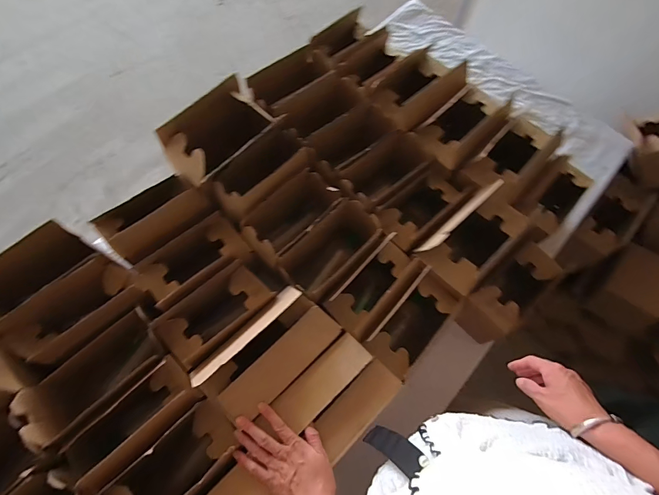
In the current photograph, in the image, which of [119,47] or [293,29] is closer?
[119,47]

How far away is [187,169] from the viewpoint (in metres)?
0.733

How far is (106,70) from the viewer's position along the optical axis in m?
1.713

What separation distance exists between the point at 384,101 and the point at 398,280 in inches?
16.94

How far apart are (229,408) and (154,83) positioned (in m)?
1.741

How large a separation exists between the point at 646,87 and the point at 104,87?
2180 millimetres

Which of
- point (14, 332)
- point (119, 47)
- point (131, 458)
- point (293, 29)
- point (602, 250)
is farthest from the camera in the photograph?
point (293, 29)

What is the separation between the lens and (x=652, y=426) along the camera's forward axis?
132.6cm

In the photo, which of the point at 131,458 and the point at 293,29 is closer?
the point at 131,458

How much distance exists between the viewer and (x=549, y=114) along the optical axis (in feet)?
3.459

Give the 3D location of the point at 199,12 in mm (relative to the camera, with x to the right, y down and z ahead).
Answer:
(-764, -1388, 2072)

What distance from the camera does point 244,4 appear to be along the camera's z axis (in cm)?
210.8

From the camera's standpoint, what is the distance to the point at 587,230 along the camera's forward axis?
1039mm

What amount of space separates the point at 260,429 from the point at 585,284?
1157 mm

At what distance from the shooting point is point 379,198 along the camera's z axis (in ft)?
2.280

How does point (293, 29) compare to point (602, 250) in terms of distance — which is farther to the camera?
point (293, 29)

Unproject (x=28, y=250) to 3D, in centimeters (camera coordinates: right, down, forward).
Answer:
(-54.2, 0.6, 63.3)

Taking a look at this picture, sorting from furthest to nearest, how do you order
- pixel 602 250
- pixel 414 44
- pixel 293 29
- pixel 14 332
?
pixel 293 29 → pixel 414 44 → pixel 602 250 → pixel 14 332

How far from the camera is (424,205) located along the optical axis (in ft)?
3.007

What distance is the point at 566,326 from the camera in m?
1.312

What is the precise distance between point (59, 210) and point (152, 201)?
1.395 meters

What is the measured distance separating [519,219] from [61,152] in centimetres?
203.4

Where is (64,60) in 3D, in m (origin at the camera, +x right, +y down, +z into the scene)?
(-1.339, -0.944, 1.778)
